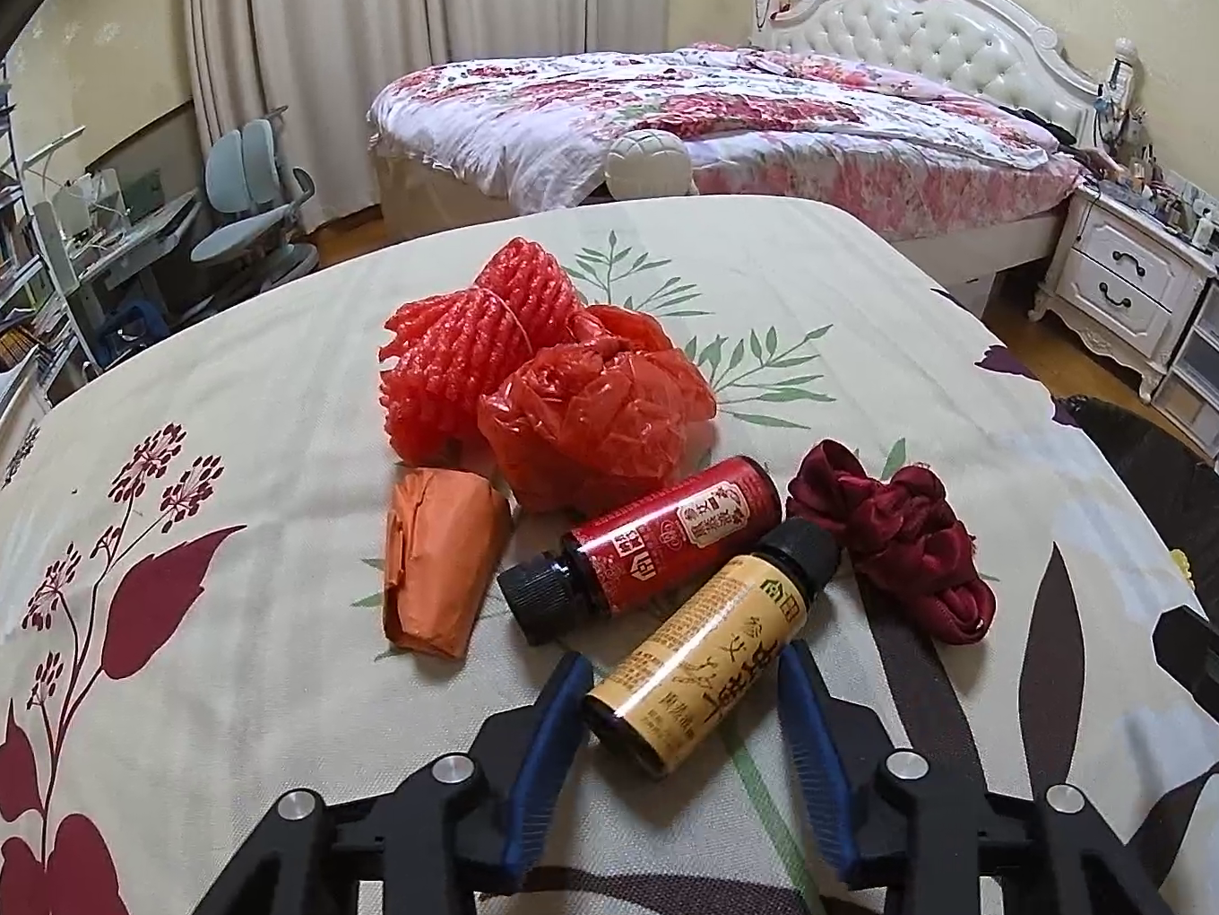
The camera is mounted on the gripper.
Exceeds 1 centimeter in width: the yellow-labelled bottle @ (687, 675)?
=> Yes.
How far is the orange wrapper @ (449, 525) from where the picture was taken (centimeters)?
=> 13.4 centimeters.
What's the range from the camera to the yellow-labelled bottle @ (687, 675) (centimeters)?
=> 10.5 centimeters.
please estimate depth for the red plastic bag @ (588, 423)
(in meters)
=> 0.128 meters.
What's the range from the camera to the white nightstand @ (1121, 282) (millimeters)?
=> 1171 millimeters.
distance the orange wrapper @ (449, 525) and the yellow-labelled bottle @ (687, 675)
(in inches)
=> 2.9 inches.
